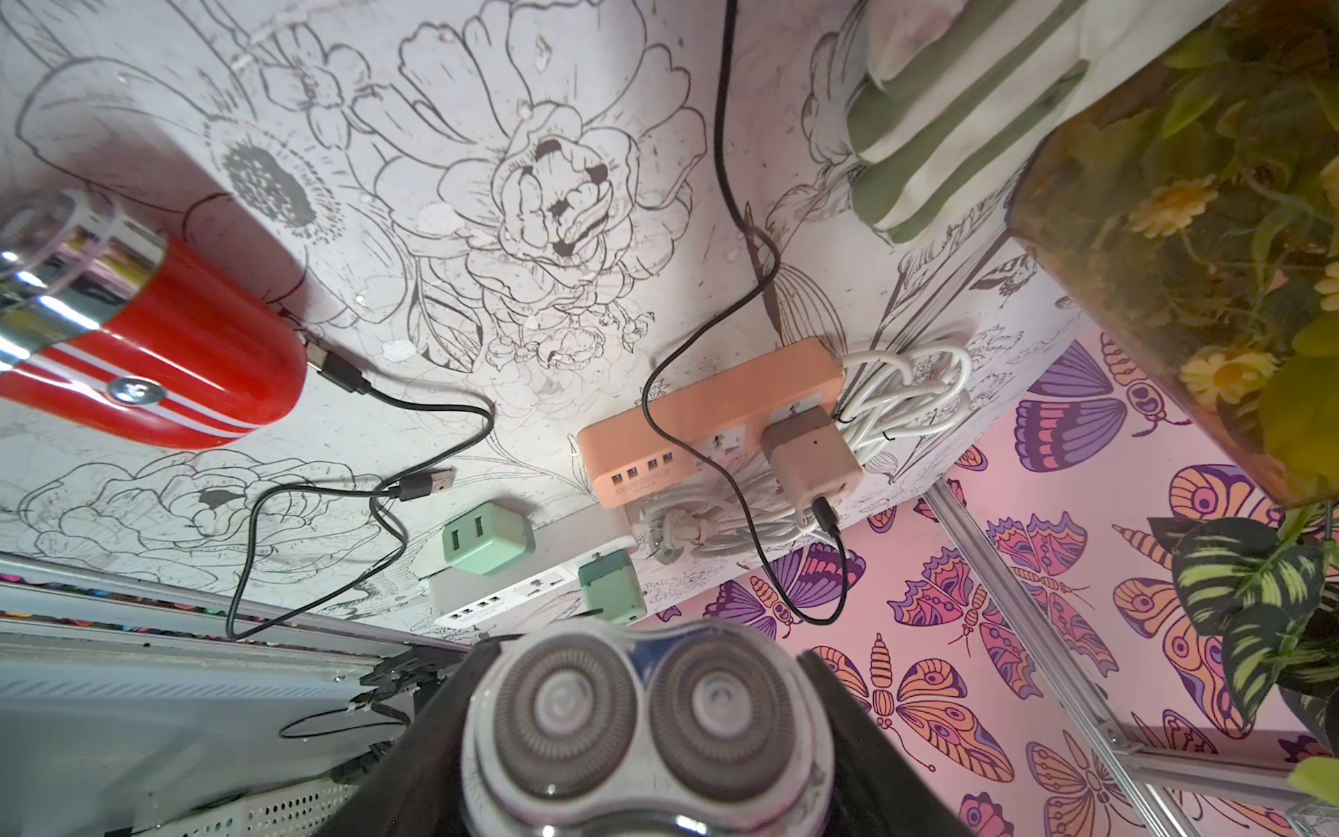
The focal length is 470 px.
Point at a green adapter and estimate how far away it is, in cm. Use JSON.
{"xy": [485, 538], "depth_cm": 28.6}
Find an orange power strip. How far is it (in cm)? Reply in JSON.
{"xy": [718, 413], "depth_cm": 26.8}
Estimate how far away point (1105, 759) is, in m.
0.642
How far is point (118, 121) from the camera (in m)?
0.107
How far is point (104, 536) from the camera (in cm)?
20.5
